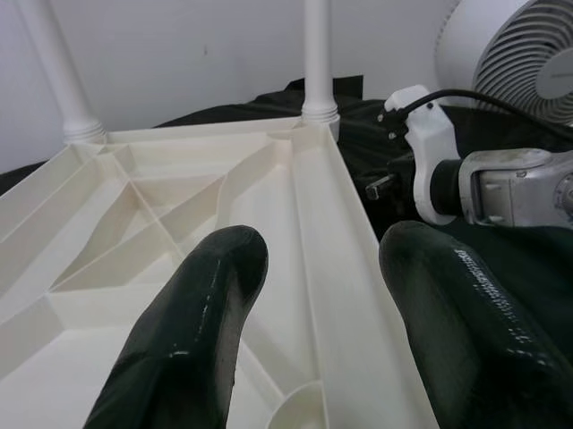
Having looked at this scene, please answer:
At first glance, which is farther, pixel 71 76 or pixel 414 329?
pixel 71 76

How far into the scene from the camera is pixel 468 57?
0.549 metres

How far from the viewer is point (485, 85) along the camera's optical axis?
568 millimetres

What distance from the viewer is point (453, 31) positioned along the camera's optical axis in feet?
1.829

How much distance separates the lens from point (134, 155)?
391 mm

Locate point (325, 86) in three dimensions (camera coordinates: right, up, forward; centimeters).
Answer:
(3.7, 13.6, 39.3)

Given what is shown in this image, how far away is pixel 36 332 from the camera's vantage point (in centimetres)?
19.6

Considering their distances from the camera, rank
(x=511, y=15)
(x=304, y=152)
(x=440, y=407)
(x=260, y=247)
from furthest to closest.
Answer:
(x=511, y=15)
(x=304, y=152)
(x=260, y=247)
(x=440, y=407)

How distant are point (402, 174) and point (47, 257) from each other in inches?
11.31

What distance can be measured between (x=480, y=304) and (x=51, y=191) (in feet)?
1.140

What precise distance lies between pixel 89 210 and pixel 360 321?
0.250 metres

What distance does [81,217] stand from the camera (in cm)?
29.8

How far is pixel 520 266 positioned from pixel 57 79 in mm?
513

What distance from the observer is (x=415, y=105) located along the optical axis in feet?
0.983

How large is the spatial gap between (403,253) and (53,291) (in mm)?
199

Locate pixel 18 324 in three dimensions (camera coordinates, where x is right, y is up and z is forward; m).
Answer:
(-0.143, -0.059, 0.191)

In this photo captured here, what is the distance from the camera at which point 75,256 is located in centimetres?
25.1

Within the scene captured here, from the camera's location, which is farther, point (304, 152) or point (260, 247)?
point (304, 152)

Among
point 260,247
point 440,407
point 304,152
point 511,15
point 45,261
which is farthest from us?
point 511,15

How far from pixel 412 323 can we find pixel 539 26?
611 mm

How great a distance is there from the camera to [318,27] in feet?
1.245

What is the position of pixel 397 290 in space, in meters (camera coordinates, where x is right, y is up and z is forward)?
(0.026, -0.019, 0.091)

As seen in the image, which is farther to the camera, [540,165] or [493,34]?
[493,34]
